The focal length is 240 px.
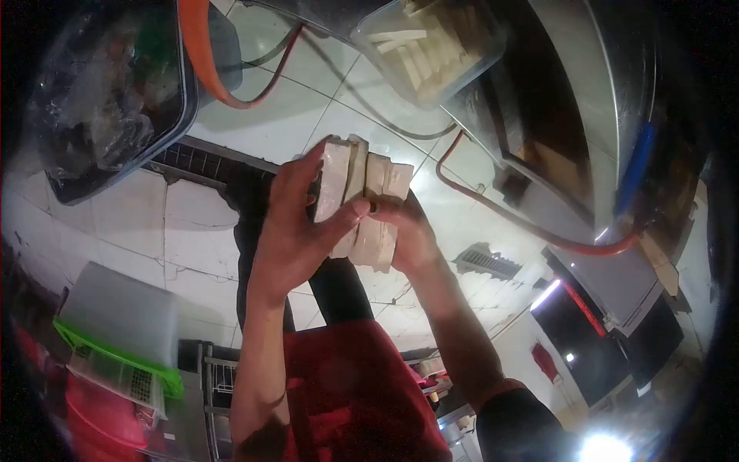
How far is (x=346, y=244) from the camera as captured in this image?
22.8 centimetres

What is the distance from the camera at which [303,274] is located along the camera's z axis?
0.672ft

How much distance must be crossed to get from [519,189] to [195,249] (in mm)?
1437

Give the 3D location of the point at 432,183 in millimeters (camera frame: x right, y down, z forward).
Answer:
(265, -191, 892)

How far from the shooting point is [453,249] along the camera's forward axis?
124.7cm

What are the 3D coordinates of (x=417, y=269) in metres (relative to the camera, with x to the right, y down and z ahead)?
(0.063, 0.044, 0.278)

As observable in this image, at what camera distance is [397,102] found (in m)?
0.64

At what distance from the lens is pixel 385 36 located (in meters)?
0.31

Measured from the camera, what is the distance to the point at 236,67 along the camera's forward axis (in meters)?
0.45

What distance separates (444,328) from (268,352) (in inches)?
8.86

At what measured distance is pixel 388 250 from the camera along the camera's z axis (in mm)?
260

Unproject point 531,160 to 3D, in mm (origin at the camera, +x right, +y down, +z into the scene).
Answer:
(601, -260, 671)

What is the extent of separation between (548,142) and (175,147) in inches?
48.73

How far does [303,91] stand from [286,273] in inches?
22.17

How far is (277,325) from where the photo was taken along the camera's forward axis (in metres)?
0.22

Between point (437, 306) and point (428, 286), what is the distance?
0.03 meters

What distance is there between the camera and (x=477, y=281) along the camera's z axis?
158.2 cm
